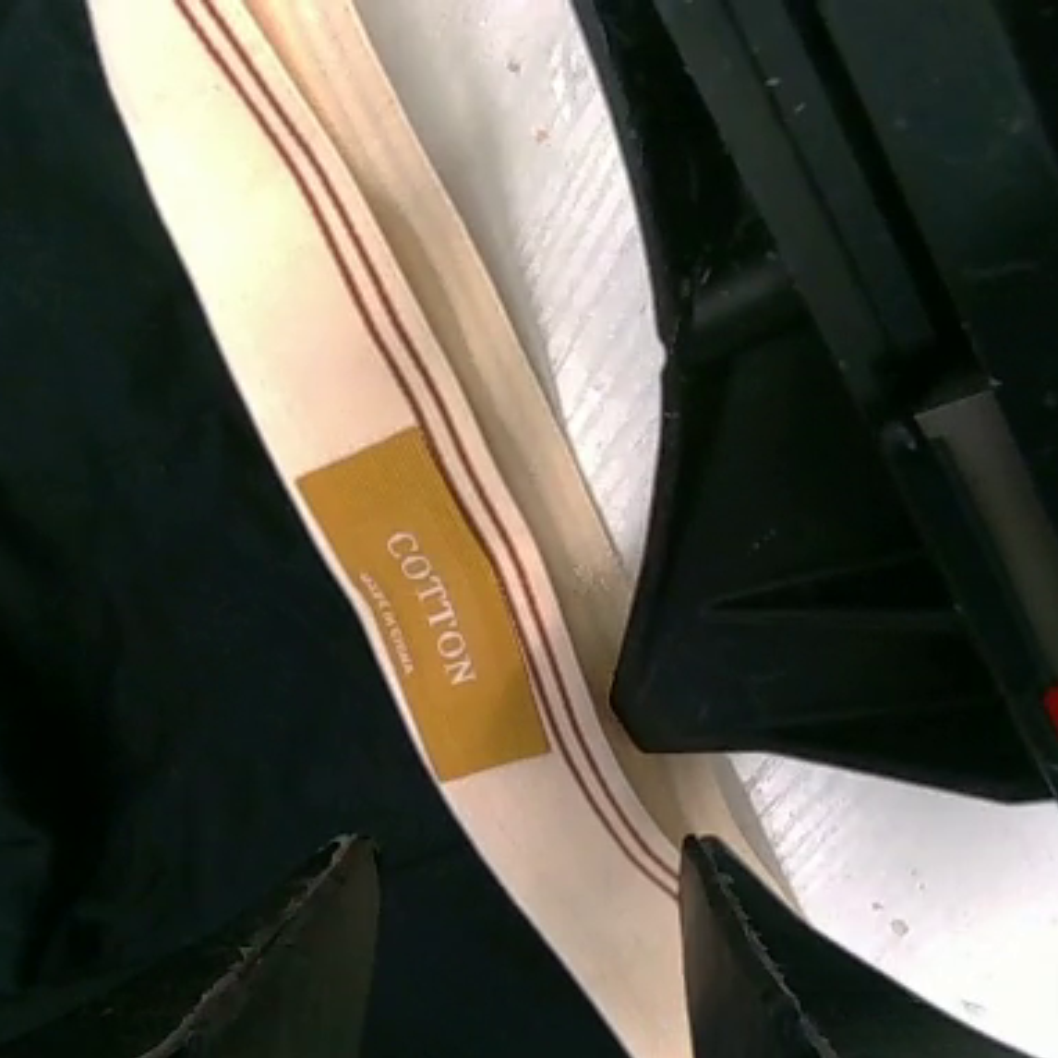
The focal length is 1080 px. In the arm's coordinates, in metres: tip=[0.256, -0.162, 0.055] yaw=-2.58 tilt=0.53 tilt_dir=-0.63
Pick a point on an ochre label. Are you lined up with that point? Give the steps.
Ochre label: pixel (386, 510)
Where the gripper would land: (578, 760)
Offset right in the picture ≈ -0.031 m
Offset up in the picture ≈ 0.039 m
Picture right, in the arm's axes = (cos(yaw), sin(yaw)) = (cos(-2.58), sin(-2.58)) = (-0.846, -0.533)
Picture up, in the arm's axes = (-sin(yaw), cos(yaw)) = (0.533, -0.846)
Move = offset right × picture right + offset up × picture up = -0.031 × (-0.846, -0.533) + 0.039 × (0.533, -0.846) = (0.047, -0.016) m
New position = tip + move = (0.256, -0.162) + (0.047, -0.016) = (0.303, -0.178) m
Length of the move = √(0.047² + (-0.016)²) = 0.050 m
Lined up (within 0.02 m)? 0.050 ≥ 0.02, so no
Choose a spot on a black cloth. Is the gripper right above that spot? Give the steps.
Black cloth: pixel (34, 691)
Where the gripper would land: (578, 760)
Offset right in the picture ≈ -0.096 m
Offset up in the picture ≈ 0.006 m
Picture right, in the arm's axes = (cos(yaw), sin(yaw)) = (cos(-2.58), sin(-2.58)) = (-0.846, -0.533)
Picture up, in the arm's axes = (-sin(yaw), cos(yaw)) = (0.533, -0.846)
Move = offset right × picture right + offset up × picture up = -0.096 × (-0.846, -0.533) + 0.006 × (0.533, -0.846) = (0.084, 0.046) m
New position = tip + move = (0.256, -0.162) + (0.084, 0.046) = (0.340, -0.116) m
Length of the move = √(0.084² + 0.046²) = 0.096 m
Lined up (within 0.02 m)? 0.096 ≥ 0.02, so no
